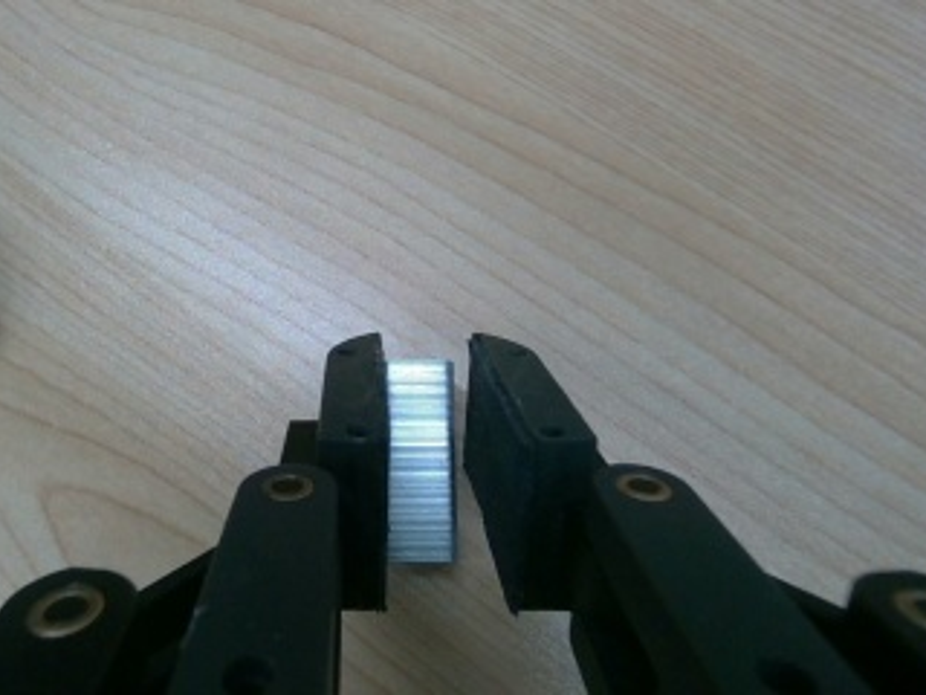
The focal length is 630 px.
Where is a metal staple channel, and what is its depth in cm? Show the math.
Pixel: (418, 377)
Opposite edges: (421, 360), (421, 563)
Size in the image = 563 − 360 = 203 px
True size ≈ 3.4 cm
Distance = focal length × true size ÷ size in the image = 630 × 3.4 ÷ 203 = 10.6 cm
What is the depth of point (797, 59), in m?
0.143
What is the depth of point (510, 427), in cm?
7.8
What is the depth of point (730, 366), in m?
0.122
